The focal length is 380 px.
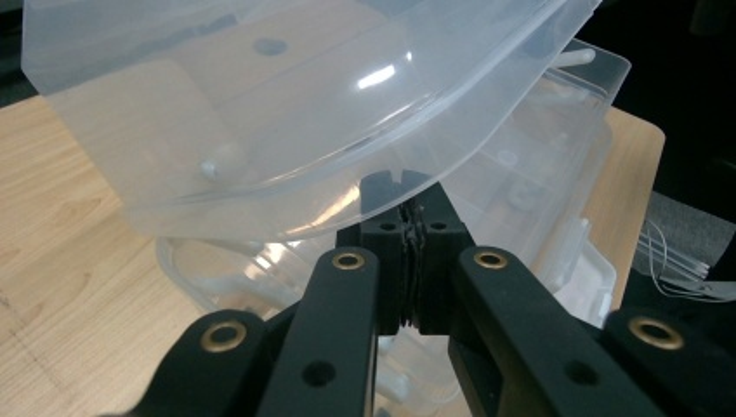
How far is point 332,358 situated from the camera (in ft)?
0.18

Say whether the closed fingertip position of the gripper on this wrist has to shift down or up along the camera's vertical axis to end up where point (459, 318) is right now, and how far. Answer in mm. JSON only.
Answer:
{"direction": "down", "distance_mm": 21}

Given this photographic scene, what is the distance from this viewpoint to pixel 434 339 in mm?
283

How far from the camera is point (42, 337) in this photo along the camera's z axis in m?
0.25

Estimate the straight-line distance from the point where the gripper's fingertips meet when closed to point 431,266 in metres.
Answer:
0.03

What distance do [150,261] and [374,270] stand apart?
0.28 meters

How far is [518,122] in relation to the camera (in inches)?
18.41

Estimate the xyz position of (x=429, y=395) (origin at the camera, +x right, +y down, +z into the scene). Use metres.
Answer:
(0.042, 0.128, 0.257)

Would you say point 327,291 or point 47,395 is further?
point 47,395

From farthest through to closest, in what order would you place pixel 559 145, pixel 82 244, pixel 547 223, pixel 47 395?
pixel 559 145 > pixel 547 223 > pixel 82 244 > pixel 47 395

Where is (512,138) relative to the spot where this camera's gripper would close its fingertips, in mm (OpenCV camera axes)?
(163, -86, 337)

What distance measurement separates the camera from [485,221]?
1.198ft

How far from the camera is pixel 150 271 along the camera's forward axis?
0.29m

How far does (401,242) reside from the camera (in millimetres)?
88

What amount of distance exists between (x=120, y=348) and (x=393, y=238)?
0.26m

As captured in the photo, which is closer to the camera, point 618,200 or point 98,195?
point 98,195

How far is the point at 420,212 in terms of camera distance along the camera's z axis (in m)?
0.09

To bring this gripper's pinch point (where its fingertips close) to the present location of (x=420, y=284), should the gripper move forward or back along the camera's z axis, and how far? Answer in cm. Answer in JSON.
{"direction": "back", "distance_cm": 2.4}

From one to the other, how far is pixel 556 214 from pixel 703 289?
0.18m

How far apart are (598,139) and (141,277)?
51.8 centimetres

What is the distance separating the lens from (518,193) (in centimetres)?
39.5

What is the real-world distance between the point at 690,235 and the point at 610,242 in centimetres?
127.4

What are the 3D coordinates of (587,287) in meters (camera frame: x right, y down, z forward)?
(0.146, 0.052, 0.248)

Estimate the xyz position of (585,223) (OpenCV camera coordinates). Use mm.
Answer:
(139, 9, 239)

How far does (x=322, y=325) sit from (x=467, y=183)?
1.163 feet

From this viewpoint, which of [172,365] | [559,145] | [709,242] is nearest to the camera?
[172,365]

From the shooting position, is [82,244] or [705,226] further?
[705,226]
